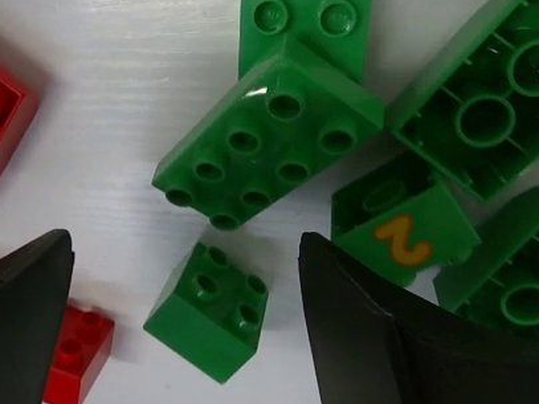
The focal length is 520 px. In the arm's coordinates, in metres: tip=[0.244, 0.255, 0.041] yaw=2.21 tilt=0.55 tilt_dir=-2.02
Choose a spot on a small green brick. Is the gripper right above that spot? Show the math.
Small green brick: at (208, 314)
Where the gripper would land: (210, 203)
Gap right in the picture ~ 0.007 m
Gap up in the picture ~ -0.023 m
Picture right, in the arm's axes = (cos(yaw), sin(yaw)) = (cos(2.21), sin(2.21)) = (-0.597, 0.803)
Picture up, in the arm's axes = (-sin(yaw), cos(yaw)) = (-0.803, -0.597)
Move = gap right * picture right + gap up * picture up = 0.007 * (-0.597, 0.803) + (-0.023) * (-0.803, -0.597) = (0.014, 0.019) m
Target = tip + move = (0.244, 0.255) + (0.014, 0.019) = (0.258, 0.274) m
Distance to move = sqrt(0.014**2 + 0.019**2) = 0.024 m
Lined up (within 0.02 m)? 0.024 >= 0.02, so no
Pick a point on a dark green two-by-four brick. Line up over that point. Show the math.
Dark green two-by-four brick: at (538, 281)
Where the gripper would land: (210, 203)
Gap right in the picture ~ 0.095 m
Gap up in the picture ~ -0.003 m
Picture right, in the arm's axes = (cos(yaw), sin(yaw)) = (cos(2.21), sin(2.21)) = (-0.597, 0.803)
Picture up, in the arm's axes = (-sin(yaw), cos(yaw)) = (-0.803, -0.597)
Move = gap right * picture right + gap up * picture up = 0.095 * (-0.597, 0.803) + (-0.003) * (-0.803, -0.597) = (-0.054, 0.078) m
Target = tip + move = (0.244, 0.255) + (-0.054, 0.078) = (0.190, 0.333) m
Distance to move = sqrt((-0.054)**2 + 0.078**2) = 0.095 m
Lined up before the move (within 0.02 m)? 0.095 >= 0.02, so no
